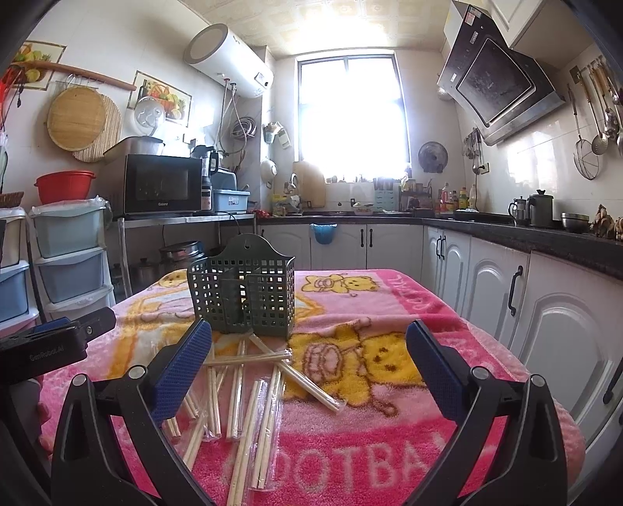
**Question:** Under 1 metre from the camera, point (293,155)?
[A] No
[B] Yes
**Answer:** A

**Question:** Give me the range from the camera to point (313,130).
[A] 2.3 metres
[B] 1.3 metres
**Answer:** A

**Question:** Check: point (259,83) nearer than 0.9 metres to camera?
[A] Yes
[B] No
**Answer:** B

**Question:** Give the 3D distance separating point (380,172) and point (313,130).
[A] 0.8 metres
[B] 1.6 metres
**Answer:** A

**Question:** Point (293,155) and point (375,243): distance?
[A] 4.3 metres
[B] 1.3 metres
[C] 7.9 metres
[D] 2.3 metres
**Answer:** B

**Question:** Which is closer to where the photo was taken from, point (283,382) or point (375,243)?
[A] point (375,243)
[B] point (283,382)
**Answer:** B

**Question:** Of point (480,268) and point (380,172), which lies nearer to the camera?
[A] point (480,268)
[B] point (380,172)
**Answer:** A

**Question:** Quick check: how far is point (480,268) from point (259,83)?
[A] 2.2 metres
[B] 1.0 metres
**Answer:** A

